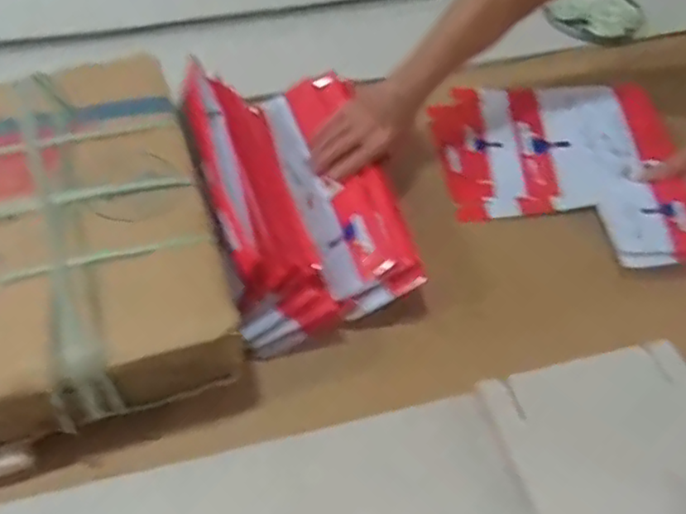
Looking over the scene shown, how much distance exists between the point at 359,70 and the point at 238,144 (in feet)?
1.331

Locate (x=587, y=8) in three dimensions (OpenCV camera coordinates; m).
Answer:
(0.423, -0.430, 1.127)

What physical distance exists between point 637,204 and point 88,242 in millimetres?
674

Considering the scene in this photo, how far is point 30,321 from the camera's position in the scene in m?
0.589

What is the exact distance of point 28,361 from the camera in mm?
575

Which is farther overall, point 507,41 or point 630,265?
point 507,41

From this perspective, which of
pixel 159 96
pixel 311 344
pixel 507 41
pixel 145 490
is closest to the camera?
pixel 145 490

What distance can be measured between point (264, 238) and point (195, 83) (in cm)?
24.8

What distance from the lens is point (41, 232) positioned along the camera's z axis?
2.087 feet

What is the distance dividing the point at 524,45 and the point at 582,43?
0.101 m

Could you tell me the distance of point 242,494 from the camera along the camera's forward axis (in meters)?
0.601

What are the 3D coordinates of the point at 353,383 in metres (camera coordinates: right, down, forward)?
(0.013, 0.154, 0.789)

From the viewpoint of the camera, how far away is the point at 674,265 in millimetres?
807

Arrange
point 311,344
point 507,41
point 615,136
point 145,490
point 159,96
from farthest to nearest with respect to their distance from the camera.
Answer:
point 507,41, point 615,136, point 159,96, point 311,344, point 145,490

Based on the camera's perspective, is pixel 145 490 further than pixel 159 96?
No

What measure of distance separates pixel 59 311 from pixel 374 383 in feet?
1.223

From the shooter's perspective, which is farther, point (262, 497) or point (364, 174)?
point (364, 174)

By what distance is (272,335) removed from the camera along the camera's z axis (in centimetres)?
71.2

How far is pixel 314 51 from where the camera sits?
1096 millimetres

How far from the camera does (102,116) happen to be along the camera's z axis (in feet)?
2.536

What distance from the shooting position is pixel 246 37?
1.089 m

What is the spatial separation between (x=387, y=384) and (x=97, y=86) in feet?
1.649

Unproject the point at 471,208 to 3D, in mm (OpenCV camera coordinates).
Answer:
(174, -66, 886)
